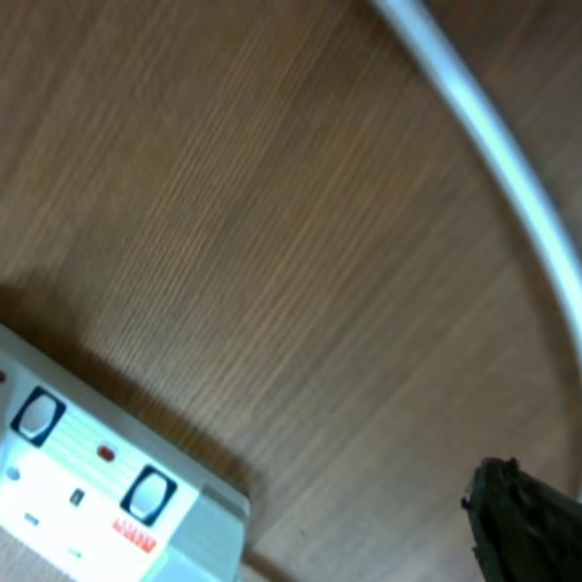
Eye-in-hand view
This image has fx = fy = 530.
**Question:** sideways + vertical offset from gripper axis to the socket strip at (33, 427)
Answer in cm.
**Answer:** 7.4 to the left, 6.4 down

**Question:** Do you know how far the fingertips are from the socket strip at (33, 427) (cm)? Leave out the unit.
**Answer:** 13.4

